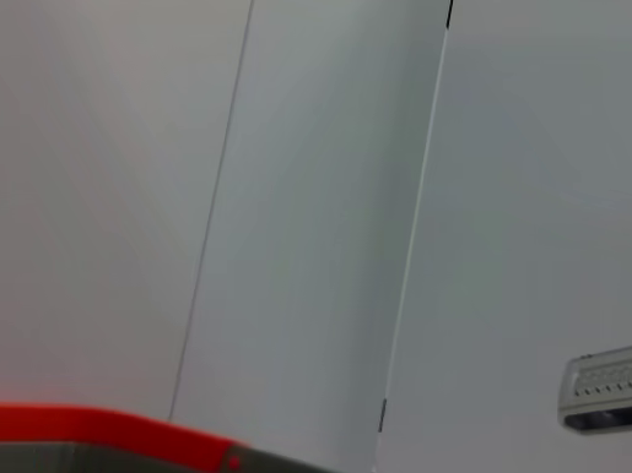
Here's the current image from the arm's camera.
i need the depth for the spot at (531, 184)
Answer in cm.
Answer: 91.8 centimeters
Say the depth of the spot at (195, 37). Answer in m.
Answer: 0.598 meters
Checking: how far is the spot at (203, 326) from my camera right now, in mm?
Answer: 640 millimeters
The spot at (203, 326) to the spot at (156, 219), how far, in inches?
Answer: 4.4 inches
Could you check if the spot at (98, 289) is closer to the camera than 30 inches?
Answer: Yes
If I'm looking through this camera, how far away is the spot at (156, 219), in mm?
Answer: 581 millimeters
